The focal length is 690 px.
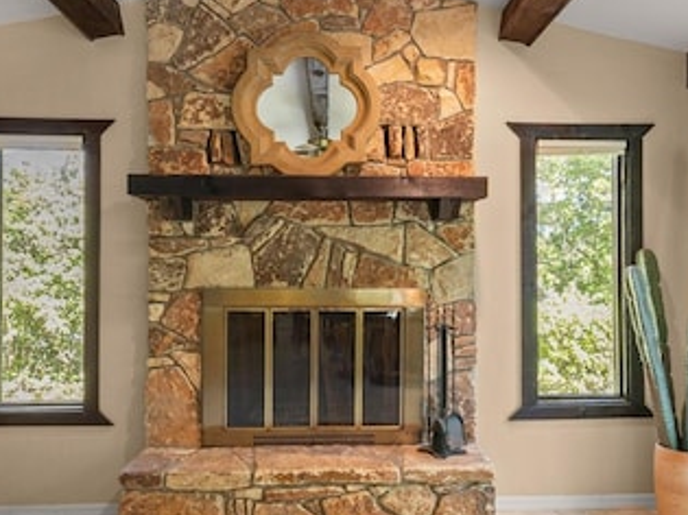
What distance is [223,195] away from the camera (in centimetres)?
338

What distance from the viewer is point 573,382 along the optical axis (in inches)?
154

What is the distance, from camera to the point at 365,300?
12.1 feet

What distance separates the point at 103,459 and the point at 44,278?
1027 mm

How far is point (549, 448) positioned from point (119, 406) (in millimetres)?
2377

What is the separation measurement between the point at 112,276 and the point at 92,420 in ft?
2.54

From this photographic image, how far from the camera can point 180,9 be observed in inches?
146

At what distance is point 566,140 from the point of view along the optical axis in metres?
3.84

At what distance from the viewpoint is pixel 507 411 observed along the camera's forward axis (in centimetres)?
384

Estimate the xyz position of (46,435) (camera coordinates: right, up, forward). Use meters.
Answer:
(-1.58, -0.95, 3.71)

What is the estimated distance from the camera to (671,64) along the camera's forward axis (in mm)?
3834

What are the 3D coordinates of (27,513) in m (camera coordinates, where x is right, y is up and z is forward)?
(-1.67, -1.36, 3.70)

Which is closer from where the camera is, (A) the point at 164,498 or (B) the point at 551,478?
(A) the point at 164,498

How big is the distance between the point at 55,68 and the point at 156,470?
2165 millimetres

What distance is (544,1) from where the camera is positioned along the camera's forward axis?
3.17m

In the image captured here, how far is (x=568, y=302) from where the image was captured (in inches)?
154

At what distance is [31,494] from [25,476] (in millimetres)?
99

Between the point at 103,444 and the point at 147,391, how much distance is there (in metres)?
0.39

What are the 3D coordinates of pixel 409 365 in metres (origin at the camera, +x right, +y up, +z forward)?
(0.36, -0.58, 3.72)

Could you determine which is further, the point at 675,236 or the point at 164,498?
the point at 675,236
